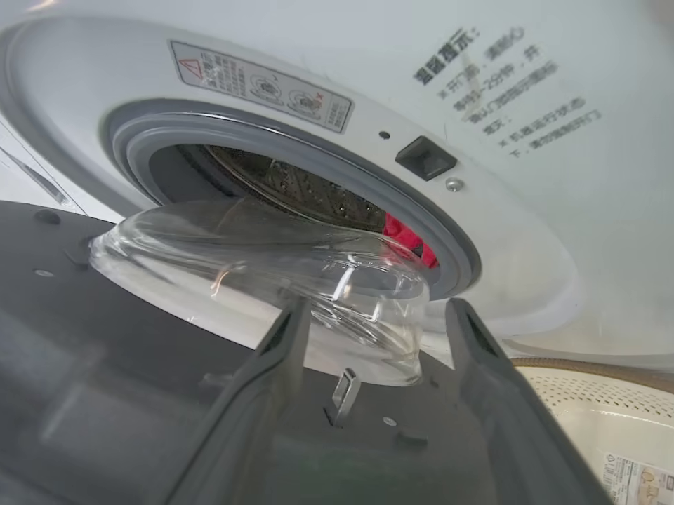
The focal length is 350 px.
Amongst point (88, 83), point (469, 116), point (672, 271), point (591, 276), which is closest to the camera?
point (469, 116)

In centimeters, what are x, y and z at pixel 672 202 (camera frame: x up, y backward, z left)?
(1.7, -10.3, -11.2)

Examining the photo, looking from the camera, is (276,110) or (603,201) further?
(276,110)

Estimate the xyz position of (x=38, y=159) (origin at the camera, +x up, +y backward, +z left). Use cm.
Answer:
(8.6, -33.2, 27.6)

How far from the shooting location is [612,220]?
0.404ft

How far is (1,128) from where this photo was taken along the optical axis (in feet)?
0.931

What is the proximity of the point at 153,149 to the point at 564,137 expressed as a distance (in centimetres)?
25.2

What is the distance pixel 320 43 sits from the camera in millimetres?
100

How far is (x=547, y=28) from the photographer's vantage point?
0.072m

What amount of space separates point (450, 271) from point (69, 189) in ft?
1.385

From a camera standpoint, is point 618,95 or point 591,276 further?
point 591,276

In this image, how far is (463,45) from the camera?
0.277 feet

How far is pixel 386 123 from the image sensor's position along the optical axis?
0.148 m

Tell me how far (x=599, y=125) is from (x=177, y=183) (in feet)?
1.194

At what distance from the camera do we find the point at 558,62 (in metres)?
0.078

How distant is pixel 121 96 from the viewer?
20.3cm

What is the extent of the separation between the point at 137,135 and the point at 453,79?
222 mm

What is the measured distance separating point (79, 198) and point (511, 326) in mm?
505

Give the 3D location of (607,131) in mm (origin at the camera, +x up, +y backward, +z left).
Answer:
(34, -90, -76)

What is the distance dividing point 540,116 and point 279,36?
0.263 ft

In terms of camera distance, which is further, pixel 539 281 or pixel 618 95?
pixel 539 281

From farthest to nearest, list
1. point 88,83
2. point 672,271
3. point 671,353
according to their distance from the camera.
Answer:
point 671,353 > point 88,83 > point 672,271

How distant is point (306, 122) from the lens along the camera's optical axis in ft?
0.554
